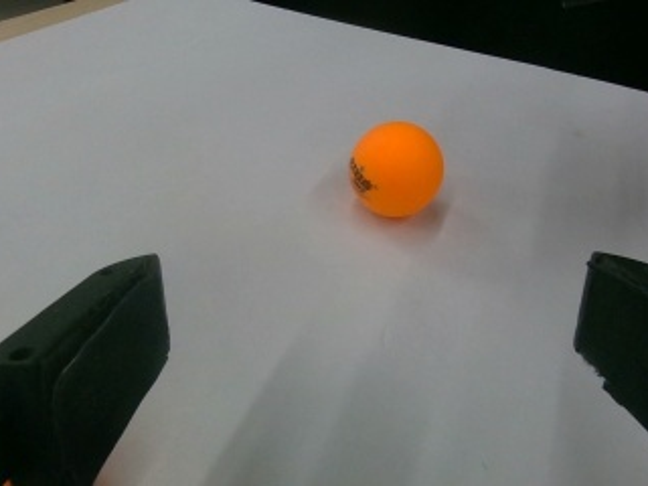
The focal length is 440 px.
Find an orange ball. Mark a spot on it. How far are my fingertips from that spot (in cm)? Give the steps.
Where the fingertips would meet: at (363, 272), depth ~ 11.4 cm
Orange ball: at (395, 163), depth ~ 17.3 cm
Ahead = object depth - fingertip depth = 17.3 - 11.4 = 5.9 cm
Right of the fingertips ~ 1.8 cm
Down from the fingertips ~ -3.9 cm
Straight-line distance = sqrt(ahead**2 + right**2 + down**2) = sqrt(5.9**2 + 1.8**2 + (-3.9)**2) = 7.3 cm
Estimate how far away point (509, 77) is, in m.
0.310
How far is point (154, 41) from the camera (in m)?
0.331
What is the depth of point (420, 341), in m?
0.155
